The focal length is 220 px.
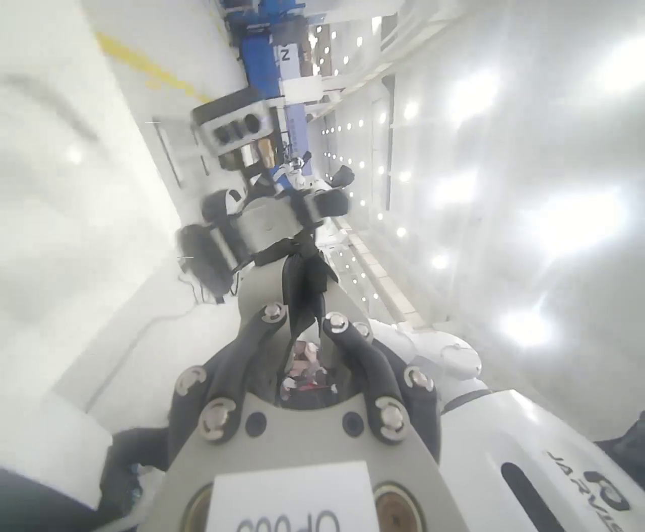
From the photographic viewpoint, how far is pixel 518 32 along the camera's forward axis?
12.195 ft

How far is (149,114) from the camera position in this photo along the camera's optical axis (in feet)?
5.200

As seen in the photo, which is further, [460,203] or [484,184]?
[460,203]

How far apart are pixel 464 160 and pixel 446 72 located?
1903 mm

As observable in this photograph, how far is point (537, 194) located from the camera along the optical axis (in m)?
3.852

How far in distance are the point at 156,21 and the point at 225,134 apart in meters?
2.829

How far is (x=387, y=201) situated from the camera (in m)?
7.401

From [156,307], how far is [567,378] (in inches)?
252.19

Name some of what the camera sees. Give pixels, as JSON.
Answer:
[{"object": "black zip tie", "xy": [314, 271]}]

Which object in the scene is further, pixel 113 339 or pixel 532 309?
pixel 532 309

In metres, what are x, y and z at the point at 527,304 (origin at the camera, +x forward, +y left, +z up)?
(4.359, -4.209, -0.773)

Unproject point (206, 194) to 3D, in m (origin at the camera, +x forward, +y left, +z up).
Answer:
(2.282, 1.054, 0.705)

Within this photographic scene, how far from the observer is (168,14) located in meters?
2.130

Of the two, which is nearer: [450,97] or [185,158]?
[185,158]

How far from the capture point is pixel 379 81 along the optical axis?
6.402 metres

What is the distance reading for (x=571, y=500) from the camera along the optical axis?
0.811 ft

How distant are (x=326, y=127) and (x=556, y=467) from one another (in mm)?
8981

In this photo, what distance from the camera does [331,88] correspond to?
22.138ft
